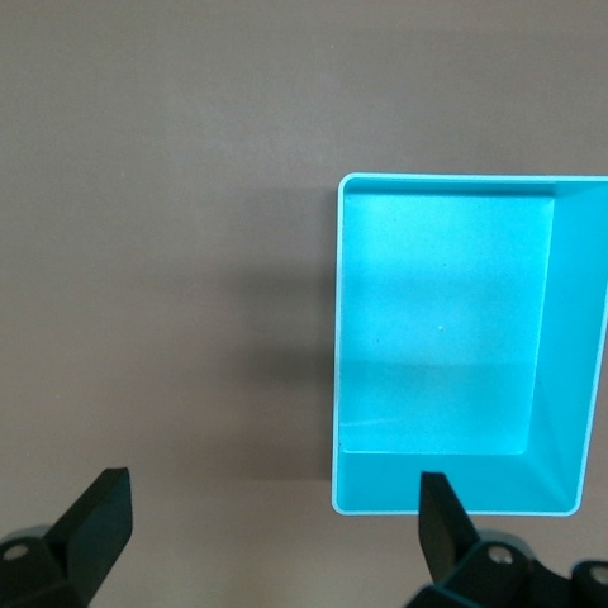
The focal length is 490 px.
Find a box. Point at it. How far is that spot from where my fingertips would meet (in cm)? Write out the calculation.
Where the fingertips would meet: at (279, 484), depth ≈ 16.4 cm
Box: at (575, 356), depth ≈ 46.3 cm
Ahead = object depth − fingertip depth = 46.3 − 16.4 = 29.9 cm
Right of the fingertips ≈ 26.1 cm
Down from the fingertips ≈ -1.2 cm
Straight-line distance = √(ahead² + right² + down²) = √(29.9² + 26.1² + (-1.2)²) = 39.7 cm
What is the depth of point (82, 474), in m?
0.571
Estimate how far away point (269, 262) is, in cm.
51.6
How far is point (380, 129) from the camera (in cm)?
48.7
